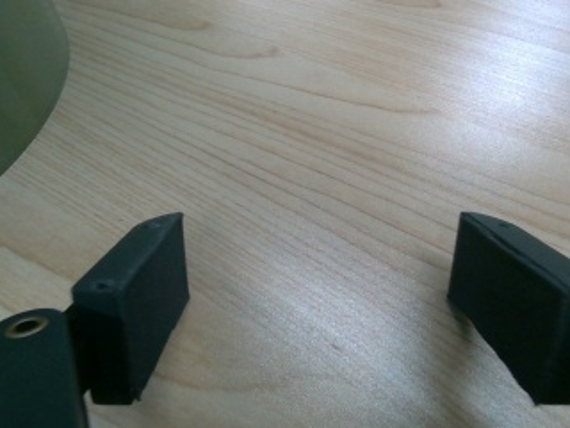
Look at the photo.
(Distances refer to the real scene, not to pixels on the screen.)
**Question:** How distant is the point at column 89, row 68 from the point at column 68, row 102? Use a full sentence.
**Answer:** distance from the point at column 68, row 102 to the point at column 89, row 68 is roughly 0.7 inches

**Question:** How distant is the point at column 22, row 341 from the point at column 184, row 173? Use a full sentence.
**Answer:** distance from the point at column 184, row 173 to the point at column 22, row 341 is roughly 3.0 inches

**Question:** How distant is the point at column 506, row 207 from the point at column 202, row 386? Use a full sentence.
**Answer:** distance from the point at column 202, row 386 to the point at column 506, row 207 is roughly 4.0 inches

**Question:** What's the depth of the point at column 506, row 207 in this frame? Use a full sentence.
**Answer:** From the viewpoint of this photo, the point at column 506, row 207 is 4.6 inches away.

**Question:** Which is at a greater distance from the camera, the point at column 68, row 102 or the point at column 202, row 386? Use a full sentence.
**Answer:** Of the point at column 68, row 102 and the point at column 202, row 386, the more distant from the viewpoint is the point at column 68, row 102.

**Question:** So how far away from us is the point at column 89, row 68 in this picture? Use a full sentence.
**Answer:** The depth of the point at column 89, row 68 is 5.9 inches.

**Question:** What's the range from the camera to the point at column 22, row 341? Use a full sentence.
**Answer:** Seen from the camera, the point at column 22, row 341 lies at a depth of 2.3 inches.

